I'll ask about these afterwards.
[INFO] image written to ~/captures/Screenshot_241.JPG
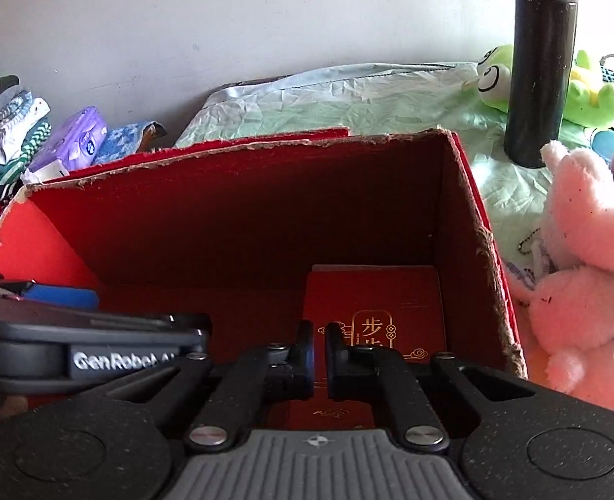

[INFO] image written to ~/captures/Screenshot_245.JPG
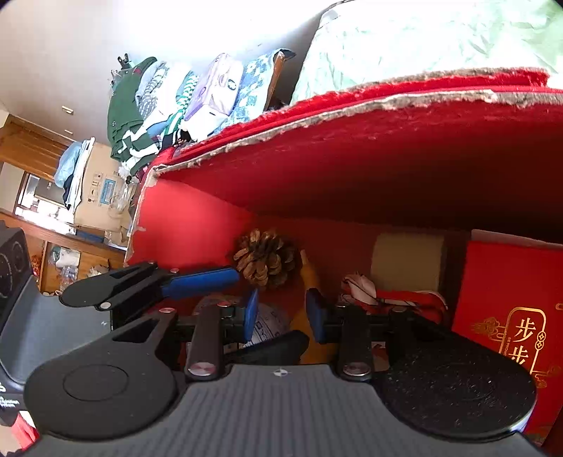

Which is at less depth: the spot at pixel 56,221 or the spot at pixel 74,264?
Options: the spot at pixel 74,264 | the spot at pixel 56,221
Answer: the spot at pixel 74,264
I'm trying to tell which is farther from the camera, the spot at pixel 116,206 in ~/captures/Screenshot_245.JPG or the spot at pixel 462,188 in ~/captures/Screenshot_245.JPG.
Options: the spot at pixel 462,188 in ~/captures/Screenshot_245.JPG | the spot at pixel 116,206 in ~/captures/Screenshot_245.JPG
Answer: the spot at pixel 116,206 in ~/captures/Screenshot_245.JPG
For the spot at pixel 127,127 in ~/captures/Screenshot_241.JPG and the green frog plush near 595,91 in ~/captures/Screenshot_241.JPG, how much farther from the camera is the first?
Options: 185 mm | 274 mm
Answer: 274 mm
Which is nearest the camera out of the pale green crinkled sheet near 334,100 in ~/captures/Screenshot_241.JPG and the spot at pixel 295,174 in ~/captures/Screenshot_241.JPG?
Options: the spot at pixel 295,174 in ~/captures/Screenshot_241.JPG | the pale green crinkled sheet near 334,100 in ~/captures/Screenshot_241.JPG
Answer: the spot at pixel 295,174 in ~/captures/Screenshot_241.JPG
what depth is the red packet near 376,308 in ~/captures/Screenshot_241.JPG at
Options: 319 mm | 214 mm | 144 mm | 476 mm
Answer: 214 mm
